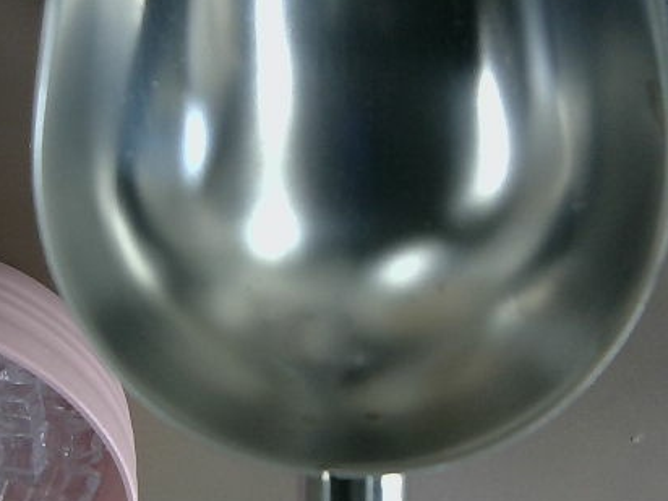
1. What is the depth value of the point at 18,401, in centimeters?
33.7 cm
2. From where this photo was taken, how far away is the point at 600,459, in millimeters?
432 mm
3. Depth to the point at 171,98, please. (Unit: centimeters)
13.4 cm
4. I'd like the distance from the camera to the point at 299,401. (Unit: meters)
0.127 m
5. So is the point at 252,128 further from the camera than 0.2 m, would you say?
no
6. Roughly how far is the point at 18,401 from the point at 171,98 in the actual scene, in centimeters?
25.4 cm
